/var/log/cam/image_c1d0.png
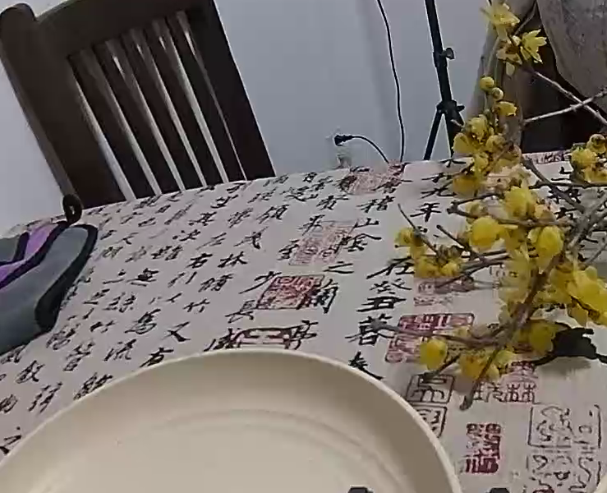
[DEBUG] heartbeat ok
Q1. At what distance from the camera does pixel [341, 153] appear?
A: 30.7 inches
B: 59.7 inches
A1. B: 59.7 inches

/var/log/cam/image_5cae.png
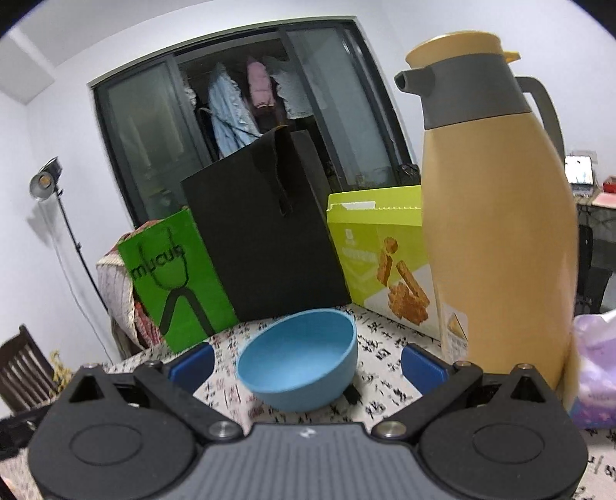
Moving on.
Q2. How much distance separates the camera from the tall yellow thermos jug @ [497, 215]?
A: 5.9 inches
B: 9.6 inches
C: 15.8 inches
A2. A: 5.9 inches

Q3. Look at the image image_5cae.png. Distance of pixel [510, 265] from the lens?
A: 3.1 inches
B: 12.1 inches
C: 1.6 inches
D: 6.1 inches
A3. D: 6.1 inches

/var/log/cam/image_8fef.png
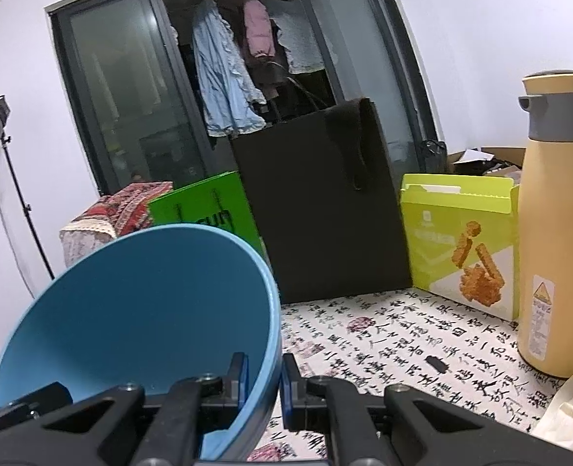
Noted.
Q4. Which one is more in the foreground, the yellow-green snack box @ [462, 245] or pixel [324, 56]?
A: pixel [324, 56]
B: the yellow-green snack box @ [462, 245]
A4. B: the yellow-green snack box @ [462, 245]

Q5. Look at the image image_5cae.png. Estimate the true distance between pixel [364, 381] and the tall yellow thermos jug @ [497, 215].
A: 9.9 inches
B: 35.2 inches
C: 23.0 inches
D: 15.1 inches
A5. A: 9.9 inches

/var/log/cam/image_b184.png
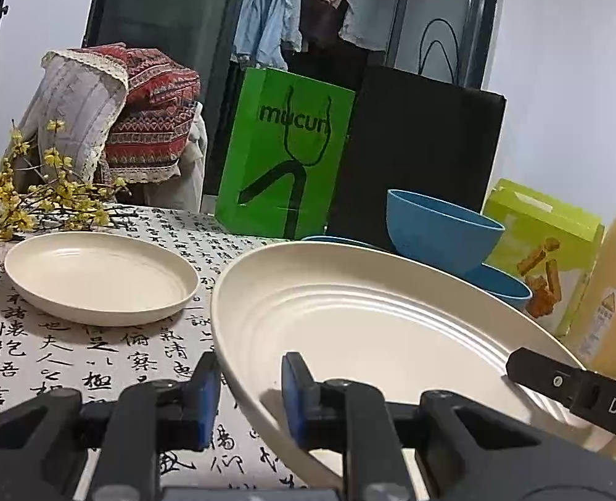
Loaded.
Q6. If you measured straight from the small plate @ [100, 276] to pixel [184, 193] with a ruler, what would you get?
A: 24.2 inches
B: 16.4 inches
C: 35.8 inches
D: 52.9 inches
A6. C: 35.8 inches

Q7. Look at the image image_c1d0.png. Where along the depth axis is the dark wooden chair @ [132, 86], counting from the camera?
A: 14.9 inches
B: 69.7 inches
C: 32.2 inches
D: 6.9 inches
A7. C: 32.2 inches

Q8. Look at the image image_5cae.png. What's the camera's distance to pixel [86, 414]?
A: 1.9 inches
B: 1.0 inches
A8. A: 1.9 inches

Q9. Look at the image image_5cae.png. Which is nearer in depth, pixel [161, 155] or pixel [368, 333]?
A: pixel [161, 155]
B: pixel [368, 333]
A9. B: pixel [368, 333]

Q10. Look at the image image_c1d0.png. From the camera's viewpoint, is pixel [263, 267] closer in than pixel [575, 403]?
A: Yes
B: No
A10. B: No

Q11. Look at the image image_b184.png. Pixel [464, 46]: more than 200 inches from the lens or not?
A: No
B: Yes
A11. A: No

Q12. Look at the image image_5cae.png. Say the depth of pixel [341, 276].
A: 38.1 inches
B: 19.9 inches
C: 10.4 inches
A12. B: 19.9 inches

